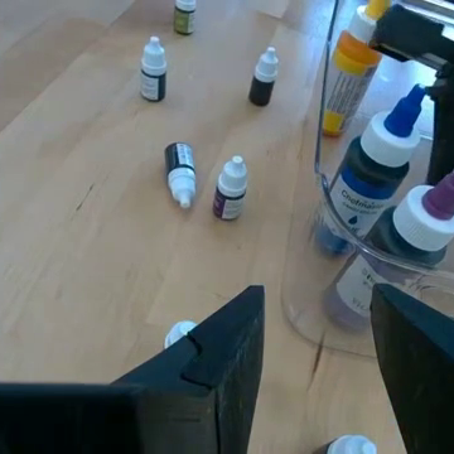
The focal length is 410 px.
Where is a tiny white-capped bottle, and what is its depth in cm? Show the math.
Location: (153, 62)
Opposite edges: (153, 37), (153, 101)
Size in pixels = 101 - 37 = 64 px
Real size ≈ 4.7 cm
Distance = focal length × real size / size in pixels = 410 × 4.7 / 64 = 30.1 cm
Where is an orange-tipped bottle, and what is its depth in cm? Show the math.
Location: (355, 61)
Opposite edges: (332, 57), (373, 73)
Size in pixels = √((373 - 332)² + (73 - 57)²) = 44 px
Real size ≈ 3.3 cm
Distance = focal length × real size / size in pixels = 410 × 3.3 / 44 = 30.8 cm
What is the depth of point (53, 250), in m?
0.231
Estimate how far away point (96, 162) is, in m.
0.276
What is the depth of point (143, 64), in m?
0.304
